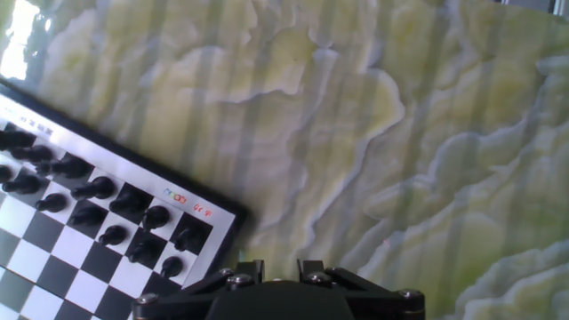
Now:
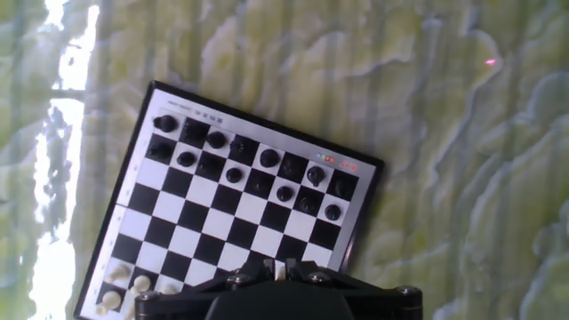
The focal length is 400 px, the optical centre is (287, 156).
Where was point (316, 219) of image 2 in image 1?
[152, 271]
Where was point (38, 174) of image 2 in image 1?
out of view
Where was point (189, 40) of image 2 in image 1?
[35, 30]
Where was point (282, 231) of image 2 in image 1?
[107, 281]
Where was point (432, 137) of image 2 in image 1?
[312, 188]
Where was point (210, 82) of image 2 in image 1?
[52, 83]
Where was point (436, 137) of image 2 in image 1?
[317, 189]
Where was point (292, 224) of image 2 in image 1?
[120, 274]
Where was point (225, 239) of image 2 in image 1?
[35, 281]
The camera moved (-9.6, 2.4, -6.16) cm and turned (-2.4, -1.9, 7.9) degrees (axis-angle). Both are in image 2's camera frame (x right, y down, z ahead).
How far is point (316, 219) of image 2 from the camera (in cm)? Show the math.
In image 1: (152, 271)
Lens distortion: small
With the camera's turn undone = (152, 271) rotated by (2.4, 1.9, -7.9) degrees = (184, 268)
Parallax in x = 184 - 316 = -132 px
Pixels from centre = 184 - 287 = -103 px
Depth = (focal length * move right - pixels from centre * move ahead) / parallax = (400 * (-9.6) - (-103) * (-6.16)) / (-132) = (-3840 - 634.48) / (-132) = -4474.48 / (-132) = 33.9 cm
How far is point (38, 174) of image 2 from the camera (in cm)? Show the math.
In image 1: out of view, so can't triangulate
Depth by eye ≈ 36.1 cm
